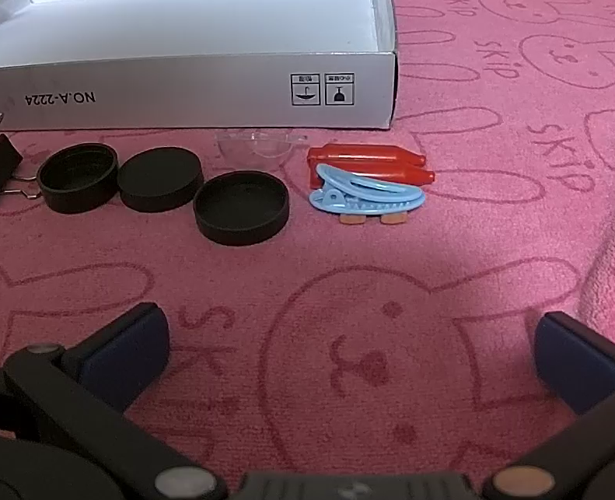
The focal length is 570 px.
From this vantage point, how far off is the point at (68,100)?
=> approx. 244mm
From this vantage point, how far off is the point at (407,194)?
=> approx. 201mm
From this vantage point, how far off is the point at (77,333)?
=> approx. 166mm
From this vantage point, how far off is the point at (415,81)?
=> approx. 288mm
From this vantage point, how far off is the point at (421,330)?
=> approx. 165mm
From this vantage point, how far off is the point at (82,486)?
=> approx. 58mm
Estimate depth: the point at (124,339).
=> approx. 116mm
